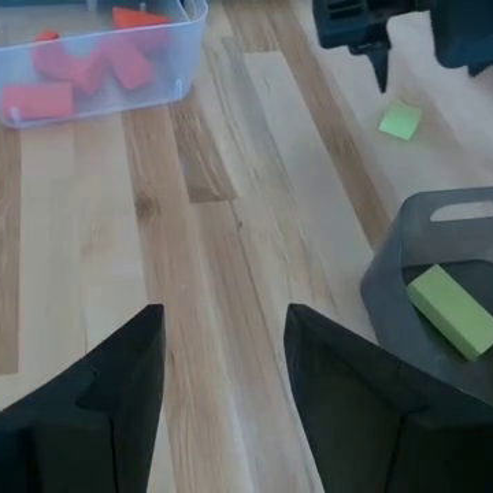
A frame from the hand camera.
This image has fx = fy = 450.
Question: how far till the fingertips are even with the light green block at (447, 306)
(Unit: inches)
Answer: 6.7 inches

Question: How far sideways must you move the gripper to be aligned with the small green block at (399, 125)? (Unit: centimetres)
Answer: right 18.6 centimetres

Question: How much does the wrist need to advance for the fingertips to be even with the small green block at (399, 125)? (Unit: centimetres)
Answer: 32.1 centimetres

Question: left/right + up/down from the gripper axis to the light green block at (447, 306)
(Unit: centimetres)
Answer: right 16.9 centimetres; down 8.6 centimetres

